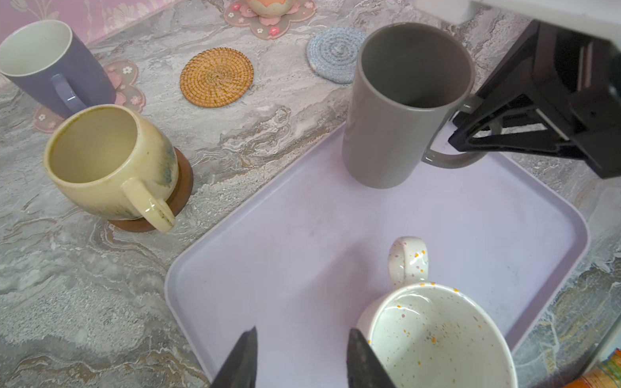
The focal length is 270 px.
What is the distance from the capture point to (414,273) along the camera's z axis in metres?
0.201

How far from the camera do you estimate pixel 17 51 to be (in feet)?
0.989

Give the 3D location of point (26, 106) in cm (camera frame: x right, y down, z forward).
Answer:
(-41.9, -12.0, 37.6)

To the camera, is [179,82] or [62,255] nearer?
[62,255]

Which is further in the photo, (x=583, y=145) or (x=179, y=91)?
(x=179, y=91)

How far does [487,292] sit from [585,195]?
0.554 feet

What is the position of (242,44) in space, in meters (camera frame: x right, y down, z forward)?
(-0.109, -0.224, 0.419)

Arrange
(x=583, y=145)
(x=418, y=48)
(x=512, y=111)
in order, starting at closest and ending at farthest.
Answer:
(x=583, y=145), (x=512, y=111), (x=418, y=48)

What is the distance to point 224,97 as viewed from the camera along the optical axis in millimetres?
369

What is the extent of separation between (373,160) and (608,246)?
275 mm

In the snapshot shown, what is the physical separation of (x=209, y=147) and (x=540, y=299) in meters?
0.395

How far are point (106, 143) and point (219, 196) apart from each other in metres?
0.128

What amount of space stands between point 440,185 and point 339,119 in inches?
5.83

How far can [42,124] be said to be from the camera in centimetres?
36.0

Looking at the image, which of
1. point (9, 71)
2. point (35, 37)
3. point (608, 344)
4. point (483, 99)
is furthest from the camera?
point (35, 37)

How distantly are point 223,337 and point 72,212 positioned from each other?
0.236 metres

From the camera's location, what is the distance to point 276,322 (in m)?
0.262

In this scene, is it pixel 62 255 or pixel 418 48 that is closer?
pixel 418 48

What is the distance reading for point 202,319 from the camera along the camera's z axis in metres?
0.264

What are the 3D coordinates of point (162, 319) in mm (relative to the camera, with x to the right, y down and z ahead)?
(-150, 119, 266)

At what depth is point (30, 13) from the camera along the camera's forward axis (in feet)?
1.245

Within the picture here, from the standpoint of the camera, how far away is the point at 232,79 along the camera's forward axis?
1.256ft

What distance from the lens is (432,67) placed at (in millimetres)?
216
